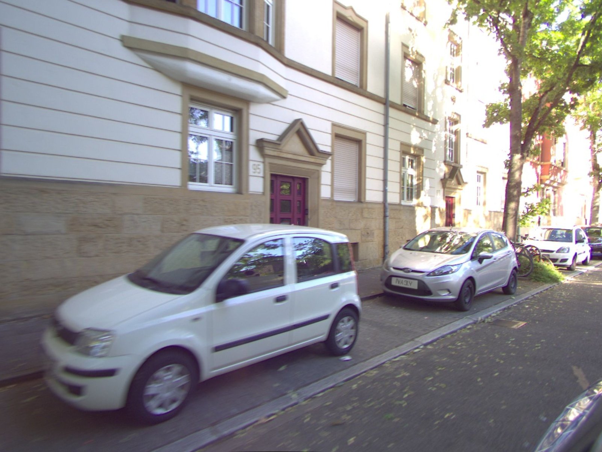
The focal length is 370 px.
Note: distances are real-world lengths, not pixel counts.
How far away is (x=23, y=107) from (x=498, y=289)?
1000 cm

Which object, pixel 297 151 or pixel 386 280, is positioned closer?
pixel 386 280

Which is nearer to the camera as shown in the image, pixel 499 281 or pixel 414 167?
pixel 499 281

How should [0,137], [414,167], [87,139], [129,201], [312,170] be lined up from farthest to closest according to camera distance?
1. [414,167]
2. [312,170]
3. [129,201]
4. [87,139]
5. [0,137]

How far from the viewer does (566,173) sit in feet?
87.0

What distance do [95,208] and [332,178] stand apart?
592 cm

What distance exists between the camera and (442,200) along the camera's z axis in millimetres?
14544

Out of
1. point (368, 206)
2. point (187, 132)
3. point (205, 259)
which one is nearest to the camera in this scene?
point (205, 259)

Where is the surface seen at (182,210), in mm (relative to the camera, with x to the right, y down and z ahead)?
(-2198, -269, 6800)

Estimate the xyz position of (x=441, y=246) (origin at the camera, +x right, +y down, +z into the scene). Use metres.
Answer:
(2.81, 0.39, 7.68)

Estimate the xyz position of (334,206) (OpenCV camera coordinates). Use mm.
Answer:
(871, -482, 9910)

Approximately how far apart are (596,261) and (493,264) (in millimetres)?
11041

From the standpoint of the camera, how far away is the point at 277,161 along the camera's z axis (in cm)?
846

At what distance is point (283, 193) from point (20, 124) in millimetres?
5379

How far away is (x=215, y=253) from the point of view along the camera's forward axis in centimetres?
364

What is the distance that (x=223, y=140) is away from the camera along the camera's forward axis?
7.77 metres

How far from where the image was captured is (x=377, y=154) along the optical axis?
11.4 m

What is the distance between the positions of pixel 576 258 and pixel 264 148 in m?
11.6

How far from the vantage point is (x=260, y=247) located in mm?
3722

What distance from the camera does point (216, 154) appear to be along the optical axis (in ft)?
25.3

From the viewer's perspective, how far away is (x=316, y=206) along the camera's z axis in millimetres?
9480

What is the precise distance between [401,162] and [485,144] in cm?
744

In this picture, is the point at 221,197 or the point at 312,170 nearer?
the point at 221,197
